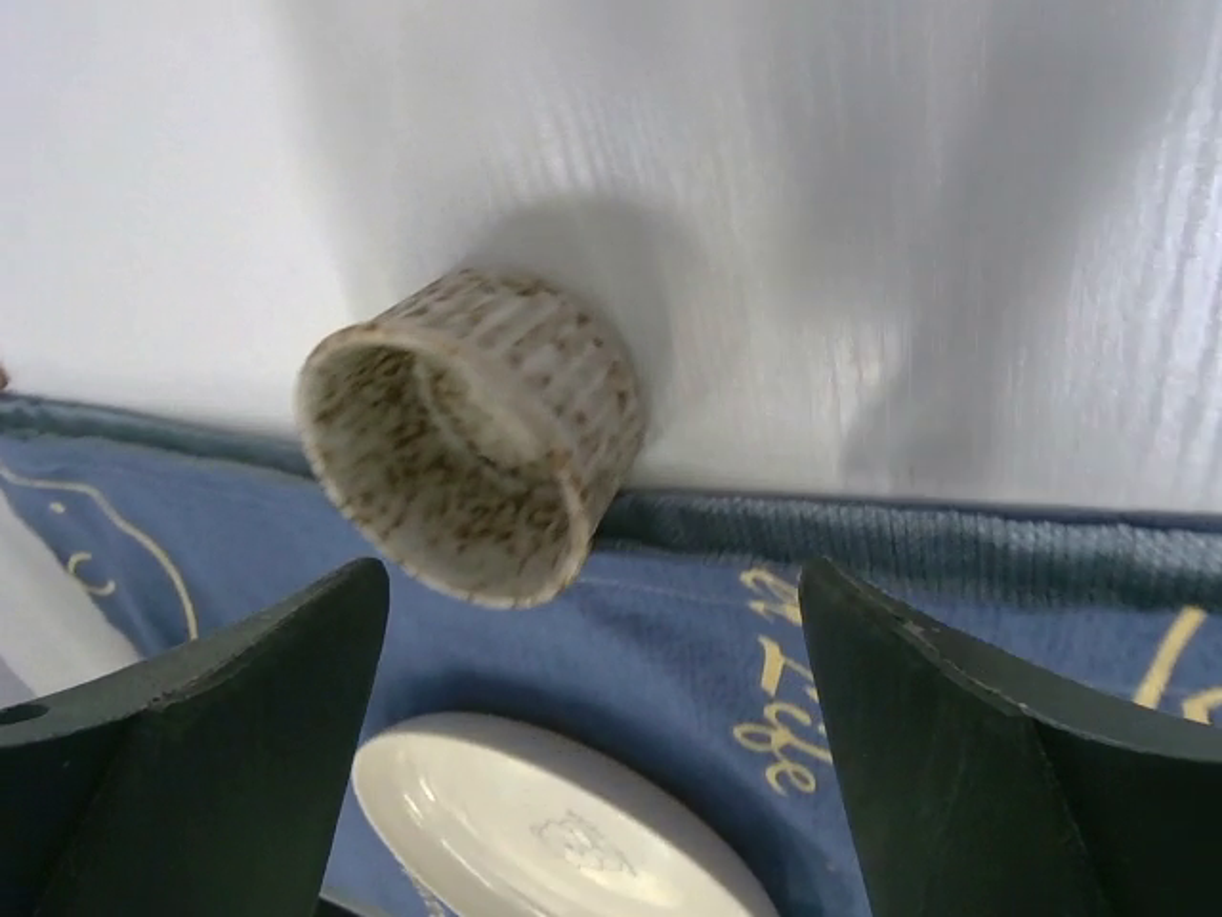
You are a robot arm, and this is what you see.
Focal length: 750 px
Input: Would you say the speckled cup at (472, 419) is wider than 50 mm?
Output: yes
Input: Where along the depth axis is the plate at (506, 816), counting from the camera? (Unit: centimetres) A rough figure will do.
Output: It's roughly 33 cm from the lens.
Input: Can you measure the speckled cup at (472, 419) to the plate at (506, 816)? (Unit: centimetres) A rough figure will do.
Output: About 22 cm.
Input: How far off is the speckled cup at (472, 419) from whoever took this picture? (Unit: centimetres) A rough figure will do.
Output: Looks like 19 cm.
